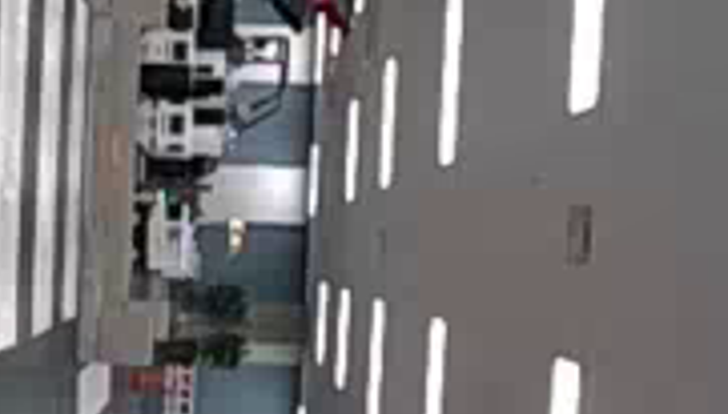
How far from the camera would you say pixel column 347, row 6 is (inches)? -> I'd say 265.0 in.
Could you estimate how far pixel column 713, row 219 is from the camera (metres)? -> I'd estimate 3.224 m.
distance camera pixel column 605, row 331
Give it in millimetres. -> The depth is 3954 mm.
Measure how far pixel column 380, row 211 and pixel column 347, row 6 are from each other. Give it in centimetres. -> About 287.1 cm.
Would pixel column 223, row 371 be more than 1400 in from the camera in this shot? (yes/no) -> No
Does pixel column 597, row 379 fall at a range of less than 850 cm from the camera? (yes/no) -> Yes
